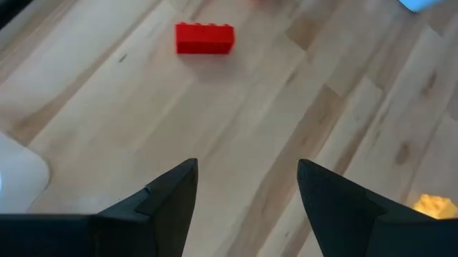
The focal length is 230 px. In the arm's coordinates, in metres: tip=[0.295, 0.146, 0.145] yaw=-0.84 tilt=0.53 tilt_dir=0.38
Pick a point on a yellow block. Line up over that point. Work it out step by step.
Yellow block: pixel (436, 206)
Where the gripper would land: (212, 167)
Error right in the image ≈ 0.285 m
Error up in the image ≈ -0.051 m
Image right, in the arm's axes = (cos(yaw), sin(yaw)) = (cos(-0.84), sin(-0.84)) = (0.667, -0.745)
Image up, in the arm's axes = (-sin(yaw), cos(yaw)) = (0.745, 0.667)
Move = error right × image right + error up × image up = 0.285 × (0.667, -0.745) + (-0.051) × (0.745, 0.667) = (0.152, -0.246) m
Target = tip + move = (0.295, 0.146) + (0.152, -0.246) = (0.447, -0.100) m
Length of the move = √(0.152² + (-0.246)²) = 0.289 m
Lined up already (within 0.02 m)? 0.289 ≥ 0.02, so no
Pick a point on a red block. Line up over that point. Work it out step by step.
Red block: pixel (201, 38)
Where the gripper would land: (212, 167)
Error right in the image ≈ -0.017 m
Error up in the image ≈ 0.135 m
Image right, in the arm's axes = (cos(yaw), sin(yaw)) = (cos(-0.84), sin(-0.84)) = (0.667, -0.745)
Image up, in the arm's axes = (-sin(yaw), cos(yaw)) = (0.745, 0.667)
Move = error right × image right + error up × image up = -0.017 × (0.667, -0.745) + 0.135 × (0.745, 0.667) = (0.089, 0.103) m
Target = tip + move = (0.295, 0.146) + (0.089, 0.103) = (0.384, 0.249) m
Length of the move = √(0.089² + 0.103²) = 0.136 m
Lined up already (within 0.02 m)? 0.136 ≥ 0.02, so no
